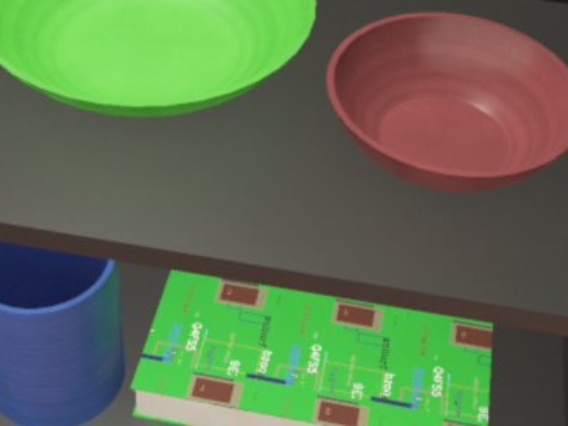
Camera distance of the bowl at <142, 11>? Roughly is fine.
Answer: Its depth is about 530 millimeters.
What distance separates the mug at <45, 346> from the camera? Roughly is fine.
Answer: About 508 millimeters from the camera.
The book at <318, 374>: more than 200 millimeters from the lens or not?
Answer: yes
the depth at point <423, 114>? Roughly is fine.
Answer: Depth: 486 millimeters.
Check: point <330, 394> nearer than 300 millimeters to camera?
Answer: no
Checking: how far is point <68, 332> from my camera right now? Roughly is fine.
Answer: 507 millimeters from the camera.
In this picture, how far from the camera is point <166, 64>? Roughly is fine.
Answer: It's about 501 millimeters away.
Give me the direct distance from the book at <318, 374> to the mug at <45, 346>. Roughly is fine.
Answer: Estimated: 145 millimeters.
